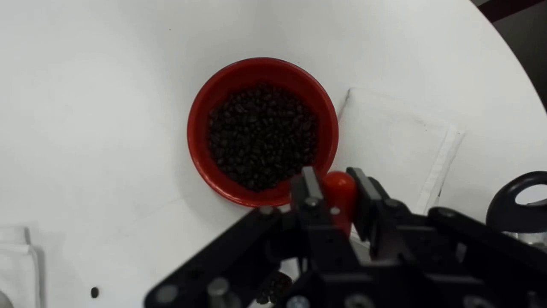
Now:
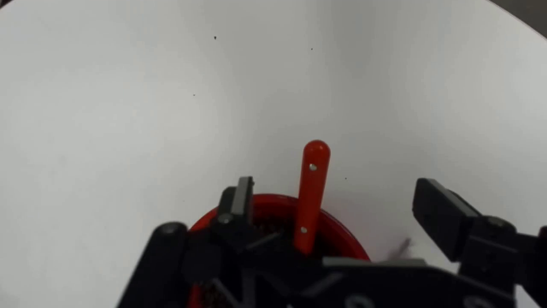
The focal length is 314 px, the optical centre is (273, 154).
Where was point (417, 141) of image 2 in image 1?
[341, 26]
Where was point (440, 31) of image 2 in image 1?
out of view
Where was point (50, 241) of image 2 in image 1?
[79, 182]
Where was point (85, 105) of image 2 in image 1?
[76, 63]
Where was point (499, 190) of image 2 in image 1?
[397, 44]
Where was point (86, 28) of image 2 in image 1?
out of view
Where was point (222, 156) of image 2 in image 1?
[208, 72]
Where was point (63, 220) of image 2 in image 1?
[87, 161]
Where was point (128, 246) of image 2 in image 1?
[152, 163]
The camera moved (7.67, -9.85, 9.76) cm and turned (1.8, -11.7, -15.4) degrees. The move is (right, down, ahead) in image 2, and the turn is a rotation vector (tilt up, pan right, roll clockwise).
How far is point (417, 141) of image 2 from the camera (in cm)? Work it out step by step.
Same point in image 1: (341, 26)
Lens distortion: small
Corrected for the turn = (341, 26) rotated by (-1.8, 11.7, 15.4) degrees = (444, 61)
Parallax in y = 61 - 141 = -80 px
Pixels from centre = 61 - 154 = -93 px
Depth = (focal length · move down - pixels from centre · move ahead) / parallax = (314 · (-9.85) - (-93) · 9.76) / (-80) = (-3092.9 - (-907.68)) / (-80) = -2185.22 / (-80) = 27.3 cm
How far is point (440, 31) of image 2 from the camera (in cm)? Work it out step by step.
Same point in image 1: out of view, so can't triangulate
Estimated depth ≈ 27.3 cm
